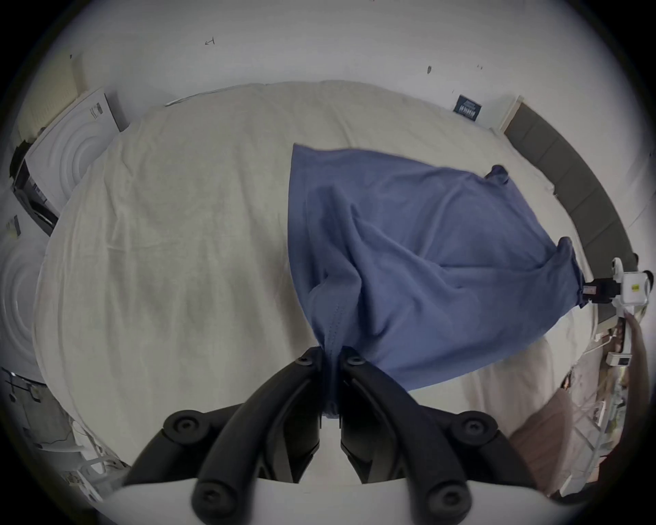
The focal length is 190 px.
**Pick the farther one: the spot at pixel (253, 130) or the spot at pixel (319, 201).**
The spot at pixel (253, 130) is the more distant one.

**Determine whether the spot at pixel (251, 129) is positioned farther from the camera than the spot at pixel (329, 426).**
Yes.

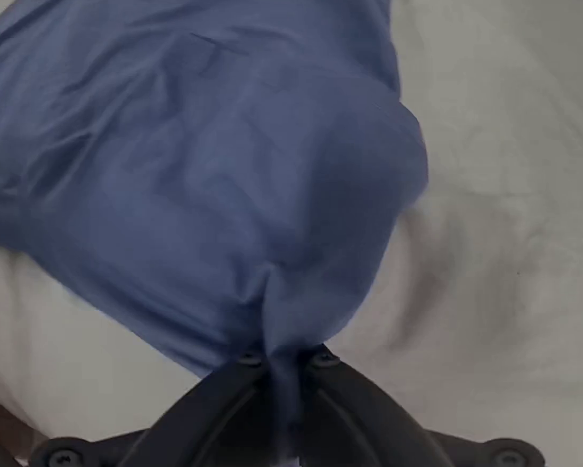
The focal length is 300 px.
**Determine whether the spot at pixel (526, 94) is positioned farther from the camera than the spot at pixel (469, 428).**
Yes.

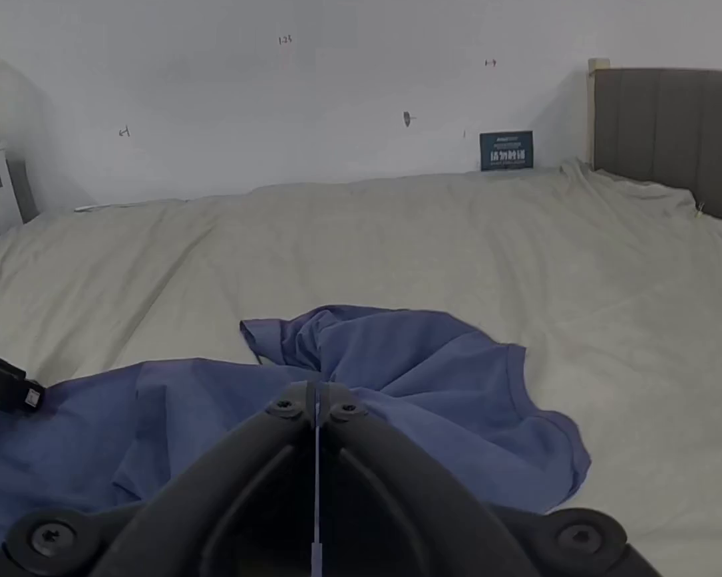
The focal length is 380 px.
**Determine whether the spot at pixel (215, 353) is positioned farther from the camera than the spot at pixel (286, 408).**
Yes.

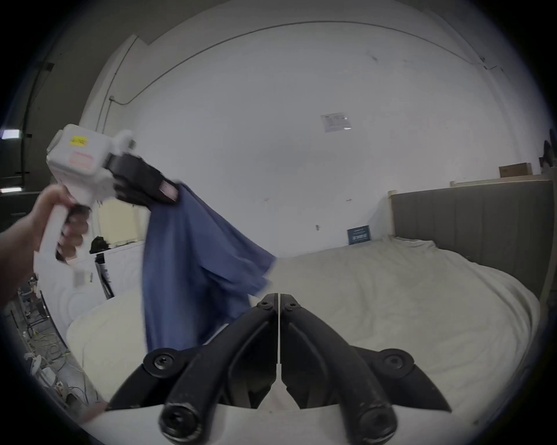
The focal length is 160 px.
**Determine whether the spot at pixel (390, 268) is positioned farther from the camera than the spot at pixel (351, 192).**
No.

